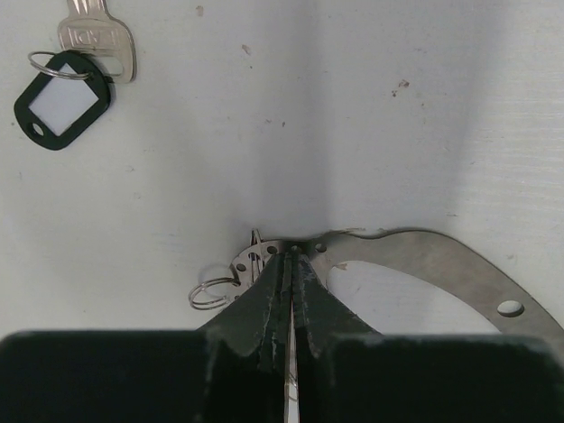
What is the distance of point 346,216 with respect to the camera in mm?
140

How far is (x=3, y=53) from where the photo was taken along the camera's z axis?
0.14 m

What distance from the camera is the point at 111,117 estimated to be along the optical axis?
14.1 centimetres

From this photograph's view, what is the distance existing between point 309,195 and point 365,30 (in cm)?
5.6

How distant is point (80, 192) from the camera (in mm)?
166

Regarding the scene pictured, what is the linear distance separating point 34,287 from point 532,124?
0.787 ft

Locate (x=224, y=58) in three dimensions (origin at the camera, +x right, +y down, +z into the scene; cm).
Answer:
(-1.7, -4.6, 11.9)

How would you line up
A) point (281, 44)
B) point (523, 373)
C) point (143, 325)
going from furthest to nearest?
point (143, 325), point (281, 44), point (523, 373)

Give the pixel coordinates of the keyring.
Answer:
[450,265]

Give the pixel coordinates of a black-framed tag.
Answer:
(62, 101)

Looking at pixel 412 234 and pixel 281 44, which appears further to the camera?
pixel 412 234

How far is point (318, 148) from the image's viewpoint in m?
0.13

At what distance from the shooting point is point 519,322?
0.14 meters

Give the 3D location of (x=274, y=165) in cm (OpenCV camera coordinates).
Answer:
(-0.2, -1.6, 13.5)

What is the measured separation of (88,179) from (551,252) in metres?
0.17

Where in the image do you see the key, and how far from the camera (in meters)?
[93,35], 0.124 meters

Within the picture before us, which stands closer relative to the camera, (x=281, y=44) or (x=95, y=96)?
(x=281, y=44)

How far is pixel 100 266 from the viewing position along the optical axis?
0.624 feet

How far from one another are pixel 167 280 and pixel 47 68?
0.10m

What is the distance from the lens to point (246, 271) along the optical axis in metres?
0.17
